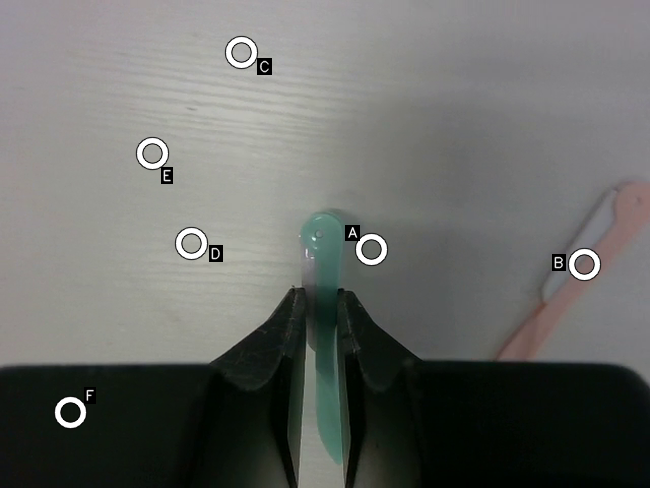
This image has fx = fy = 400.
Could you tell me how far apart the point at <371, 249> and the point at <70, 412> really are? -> Roughly 130 millimetres.
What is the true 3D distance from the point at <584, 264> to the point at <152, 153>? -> Roughly 169 millimetres.
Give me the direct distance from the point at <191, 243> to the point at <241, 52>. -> Roughly 74 millimetres.
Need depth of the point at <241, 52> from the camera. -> Roughly 140 millimetres.
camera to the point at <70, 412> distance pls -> Roughly 32 millimetres.
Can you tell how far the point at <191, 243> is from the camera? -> Roughly 159 millimetres.
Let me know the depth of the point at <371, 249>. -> Roughly 155 millimetres.
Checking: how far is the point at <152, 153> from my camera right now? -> Roughly 151 millimetres.
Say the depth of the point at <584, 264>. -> Roughly 150 millimetres.
